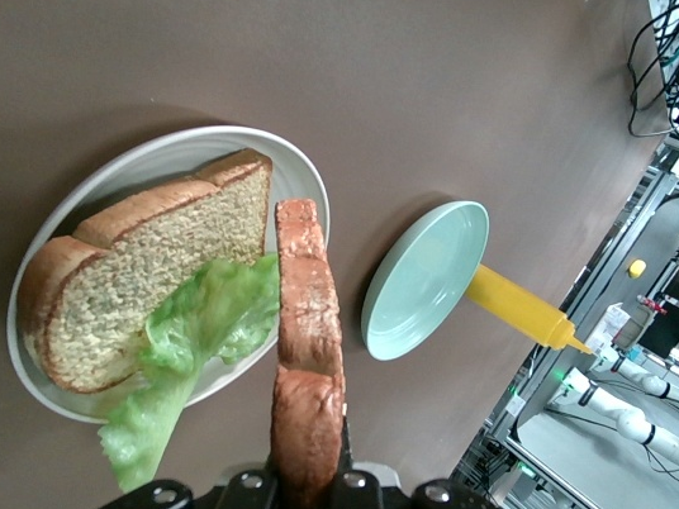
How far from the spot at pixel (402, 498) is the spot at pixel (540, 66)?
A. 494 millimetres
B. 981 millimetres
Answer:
A
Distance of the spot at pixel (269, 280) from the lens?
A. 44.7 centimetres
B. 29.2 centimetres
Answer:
B
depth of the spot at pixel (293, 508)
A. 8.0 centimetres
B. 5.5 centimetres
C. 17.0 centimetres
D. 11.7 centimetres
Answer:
D
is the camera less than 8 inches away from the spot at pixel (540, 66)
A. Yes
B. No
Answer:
B
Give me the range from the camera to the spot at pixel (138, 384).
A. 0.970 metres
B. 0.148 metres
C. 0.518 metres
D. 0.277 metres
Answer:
D
